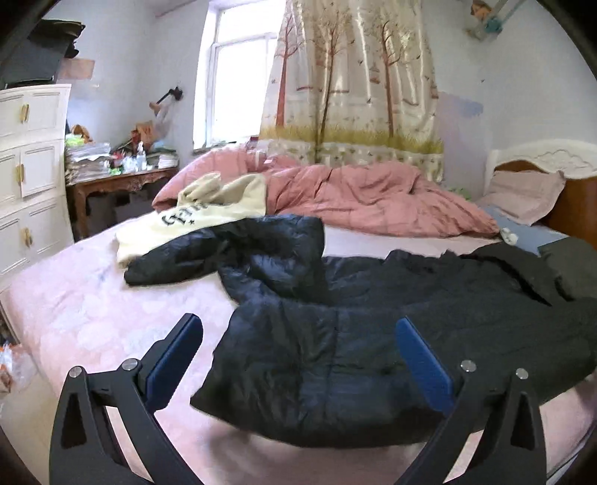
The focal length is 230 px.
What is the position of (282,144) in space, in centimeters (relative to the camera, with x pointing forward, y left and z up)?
(128.4, 8.9, 62.7)

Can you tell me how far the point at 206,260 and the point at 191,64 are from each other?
1.89 meters

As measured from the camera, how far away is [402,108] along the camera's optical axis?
112.3cm

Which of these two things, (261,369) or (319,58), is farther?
(319,58)

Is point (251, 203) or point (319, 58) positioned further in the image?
point (319, 58)

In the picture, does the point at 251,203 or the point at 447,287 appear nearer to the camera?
the point at 447,287

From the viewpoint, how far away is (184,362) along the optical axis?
0.273ft

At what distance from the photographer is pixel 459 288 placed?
329 mm

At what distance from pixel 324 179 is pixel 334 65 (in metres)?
0.94

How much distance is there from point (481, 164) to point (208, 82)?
7.371 ft

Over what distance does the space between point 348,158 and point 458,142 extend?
83.6 centimetres

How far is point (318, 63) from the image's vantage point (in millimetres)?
1141

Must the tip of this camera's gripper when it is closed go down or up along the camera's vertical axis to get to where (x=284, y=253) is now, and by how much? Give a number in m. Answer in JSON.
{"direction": "up", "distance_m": 0.028}

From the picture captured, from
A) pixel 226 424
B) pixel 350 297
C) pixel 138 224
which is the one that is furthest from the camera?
pixel 138 224

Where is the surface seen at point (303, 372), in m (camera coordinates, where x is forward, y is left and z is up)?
(0.168, -0.005, -0.101)

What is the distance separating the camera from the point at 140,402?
1.76 inches

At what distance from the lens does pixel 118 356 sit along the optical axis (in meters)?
0.19

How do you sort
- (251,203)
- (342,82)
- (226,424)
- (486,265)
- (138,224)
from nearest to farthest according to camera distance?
(226,424), (486,265), (138,224), (251,203), (342,82)

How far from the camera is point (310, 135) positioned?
4.097ft

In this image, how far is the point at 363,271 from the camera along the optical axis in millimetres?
389

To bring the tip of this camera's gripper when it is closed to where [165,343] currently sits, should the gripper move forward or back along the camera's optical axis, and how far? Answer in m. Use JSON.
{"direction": "back", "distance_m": 0.052}

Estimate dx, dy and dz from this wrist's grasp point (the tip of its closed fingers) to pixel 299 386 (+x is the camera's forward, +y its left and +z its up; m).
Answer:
(0.026, -0.002, -0.072)

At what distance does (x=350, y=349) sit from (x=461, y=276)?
0.32 metres

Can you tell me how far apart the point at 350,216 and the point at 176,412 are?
27.20 inches

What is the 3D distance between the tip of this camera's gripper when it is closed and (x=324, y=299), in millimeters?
187

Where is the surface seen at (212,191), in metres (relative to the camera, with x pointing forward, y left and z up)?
(0.680, 0.271, 0.181)

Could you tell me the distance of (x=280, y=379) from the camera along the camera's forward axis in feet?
0.50
